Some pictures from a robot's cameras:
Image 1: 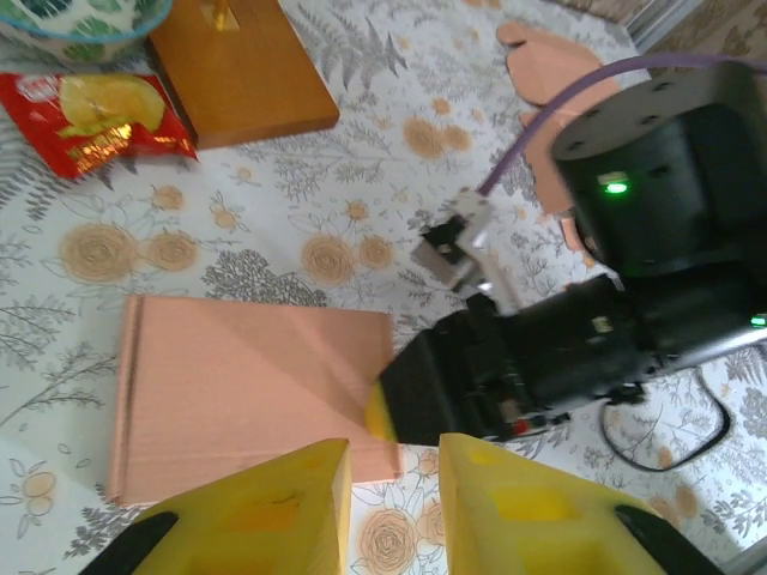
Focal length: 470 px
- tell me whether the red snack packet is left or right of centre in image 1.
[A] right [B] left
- B
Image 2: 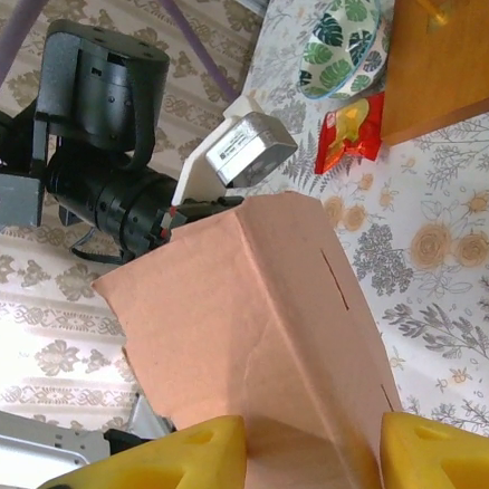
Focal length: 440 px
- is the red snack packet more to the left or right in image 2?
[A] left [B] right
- B
